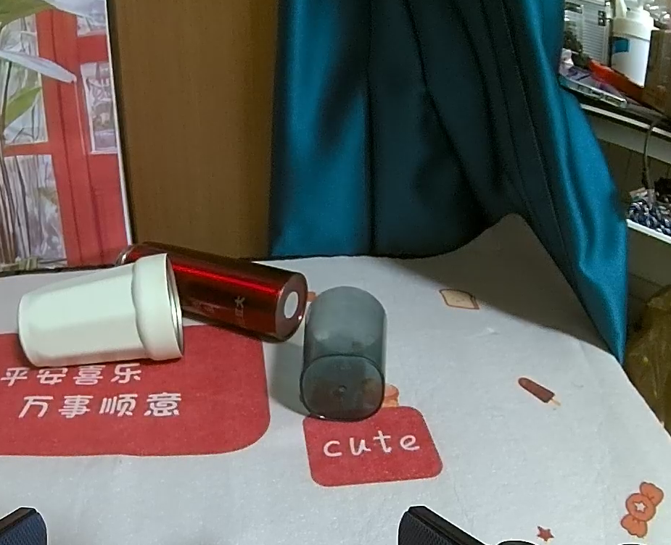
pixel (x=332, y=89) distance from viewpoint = 571 mm.
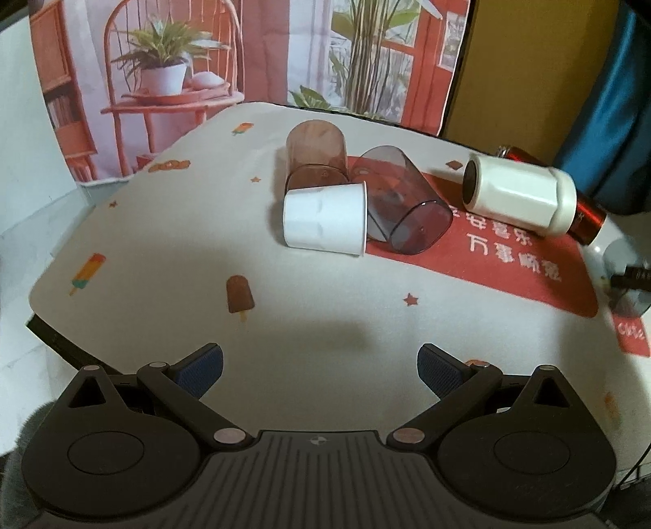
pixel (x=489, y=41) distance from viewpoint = 421 mm.
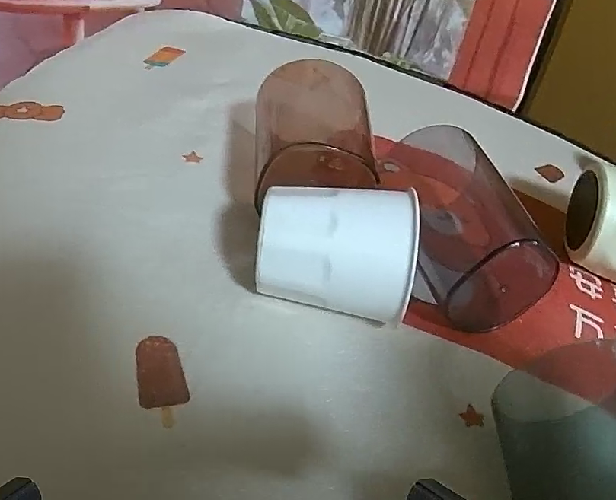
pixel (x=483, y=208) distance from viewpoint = 262 mm.
